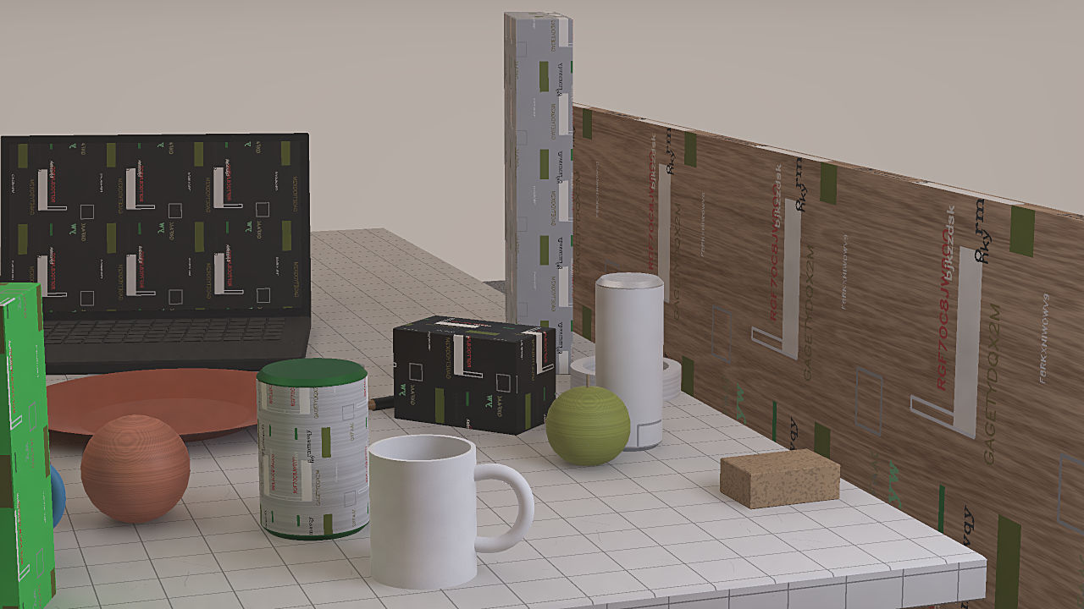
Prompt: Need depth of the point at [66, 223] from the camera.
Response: about 2.00 meters

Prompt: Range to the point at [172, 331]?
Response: about 1.93 meters

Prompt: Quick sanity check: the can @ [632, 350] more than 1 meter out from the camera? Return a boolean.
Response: true

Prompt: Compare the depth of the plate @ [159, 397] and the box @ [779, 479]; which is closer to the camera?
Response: the box

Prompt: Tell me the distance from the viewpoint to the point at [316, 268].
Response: about 2.38 meters

